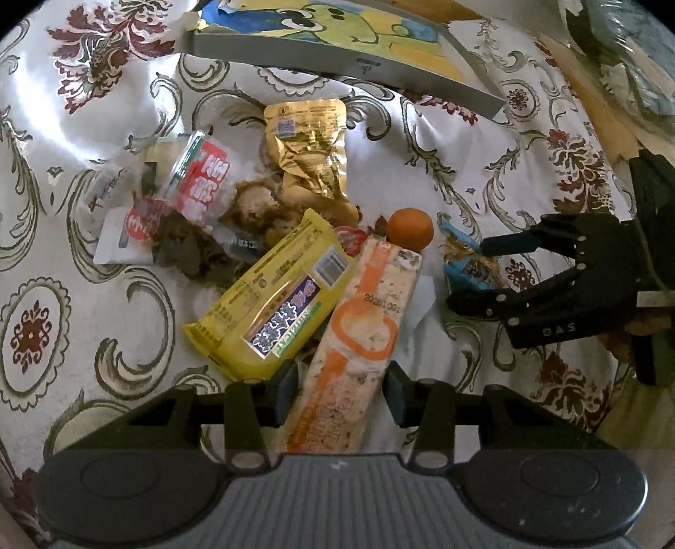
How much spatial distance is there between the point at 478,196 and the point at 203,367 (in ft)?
1.007

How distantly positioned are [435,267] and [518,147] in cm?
22.5

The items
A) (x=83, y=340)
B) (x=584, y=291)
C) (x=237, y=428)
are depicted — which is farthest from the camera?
(x=584, y=291)

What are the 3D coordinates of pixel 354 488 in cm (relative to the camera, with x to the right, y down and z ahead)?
(0.3, 3.7, 5.1)

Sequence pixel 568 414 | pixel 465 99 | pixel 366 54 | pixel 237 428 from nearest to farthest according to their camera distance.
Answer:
1. pixel 237 428
2. pixel 568 414
3. pixel 366 54
4. pixel 465 99

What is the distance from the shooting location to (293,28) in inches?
10.85

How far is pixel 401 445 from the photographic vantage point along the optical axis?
0.166 m

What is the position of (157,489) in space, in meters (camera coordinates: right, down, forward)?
(-0.036, 0.038, 0.044)

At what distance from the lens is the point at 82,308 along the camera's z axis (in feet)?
0.429

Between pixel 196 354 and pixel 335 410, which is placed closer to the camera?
pixel 335 410

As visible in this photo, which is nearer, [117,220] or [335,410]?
[335,410]

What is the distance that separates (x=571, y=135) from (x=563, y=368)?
12.25 inches

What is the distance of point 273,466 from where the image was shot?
5.9 cm

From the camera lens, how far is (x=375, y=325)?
145 mm

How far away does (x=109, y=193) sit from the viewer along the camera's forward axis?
0.463 feet

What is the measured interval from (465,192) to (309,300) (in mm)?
228

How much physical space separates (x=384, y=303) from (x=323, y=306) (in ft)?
0.134

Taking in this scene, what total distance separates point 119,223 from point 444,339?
0.216 m

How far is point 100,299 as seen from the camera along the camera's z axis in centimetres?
13.8

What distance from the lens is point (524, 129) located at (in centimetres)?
34.1

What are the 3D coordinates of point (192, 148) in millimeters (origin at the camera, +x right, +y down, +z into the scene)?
(-94, -92, 166)

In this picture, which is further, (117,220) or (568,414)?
(568,414)

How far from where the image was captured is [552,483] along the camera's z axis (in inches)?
1.70
